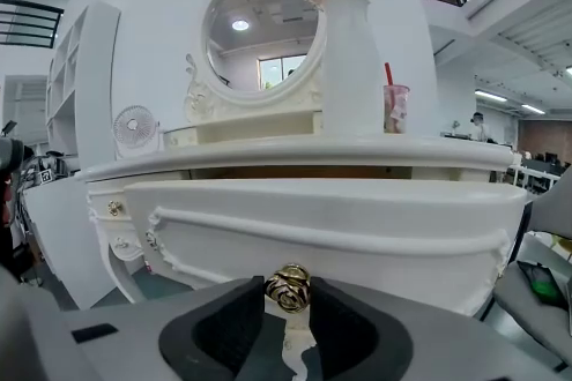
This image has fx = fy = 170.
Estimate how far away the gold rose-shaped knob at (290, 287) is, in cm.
8.3
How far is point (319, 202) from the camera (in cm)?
8.5
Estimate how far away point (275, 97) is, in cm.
55.3
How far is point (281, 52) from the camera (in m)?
0.539
